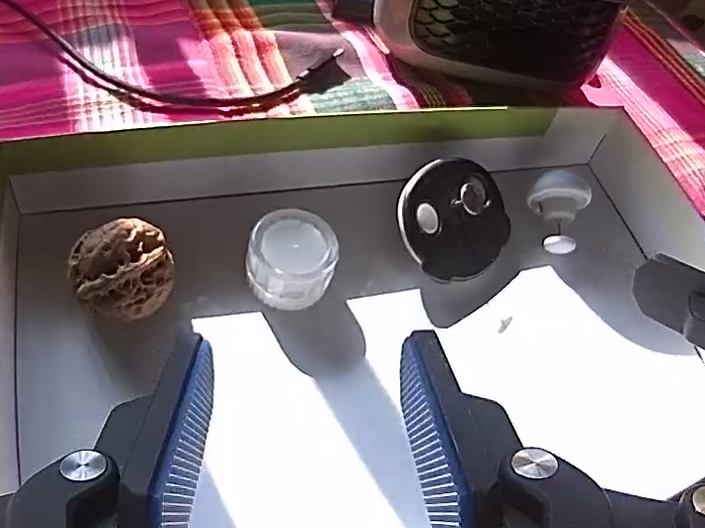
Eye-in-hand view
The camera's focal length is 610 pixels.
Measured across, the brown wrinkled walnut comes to 0.030 meters.
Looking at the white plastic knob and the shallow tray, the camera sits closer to the shallow tray.
